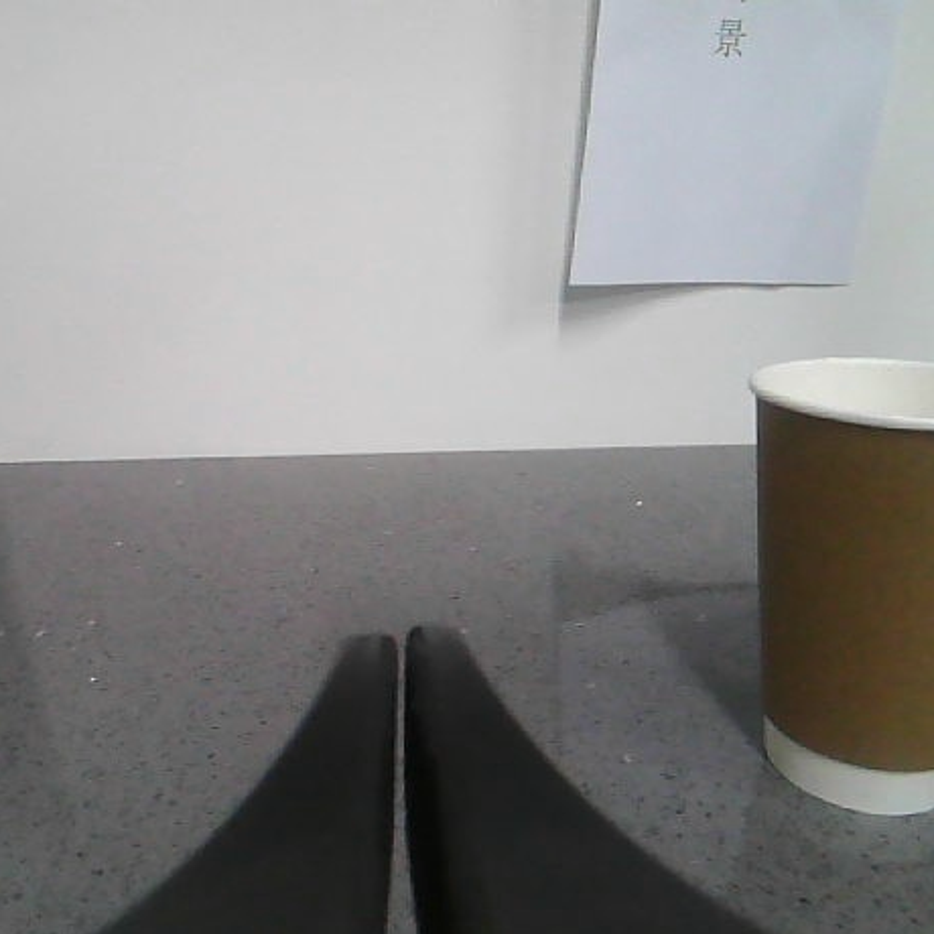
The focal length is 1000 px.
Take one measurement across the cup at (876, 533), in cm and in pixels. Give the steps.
Physical size ≈ 14.7 cm
Opposite edges: (817, 797), (916, 361)
Size in pixels = √((916 − 817)² + (797 − 361)²) = 447 px
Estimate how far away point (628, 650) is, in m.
0.412
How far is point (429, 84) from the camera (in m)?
0.626
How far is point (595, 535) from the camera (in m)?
0.538
